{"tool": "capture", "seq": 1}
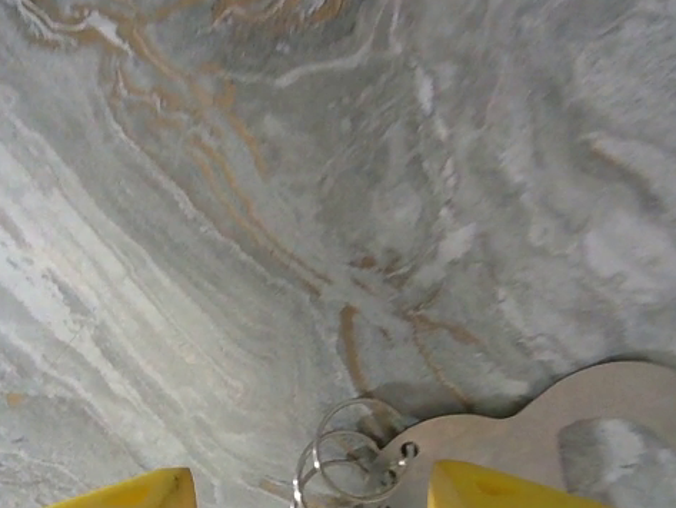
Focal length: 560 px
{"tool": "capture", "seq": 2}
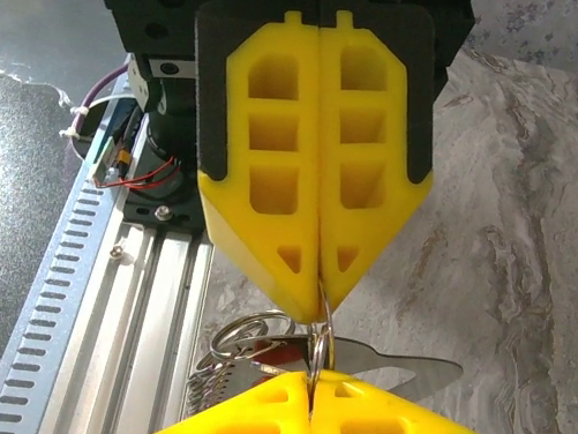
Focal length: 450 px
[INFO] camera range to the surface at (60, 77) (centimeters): 46
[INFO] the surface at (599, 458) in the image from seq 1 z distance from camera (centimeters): 13
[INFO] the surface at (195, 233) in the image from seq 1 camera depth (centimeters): 12
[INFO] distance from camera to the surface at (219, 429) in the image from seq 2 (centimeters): 7
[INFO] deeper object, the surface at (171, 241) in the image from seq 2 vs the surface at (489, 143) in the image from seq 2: surface at (489, 143) in the image from seq 2
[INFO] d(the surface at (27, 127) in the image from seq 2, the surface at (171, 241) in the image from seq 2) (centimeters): 18
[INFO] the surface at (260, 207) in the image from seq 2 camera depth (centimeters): 10
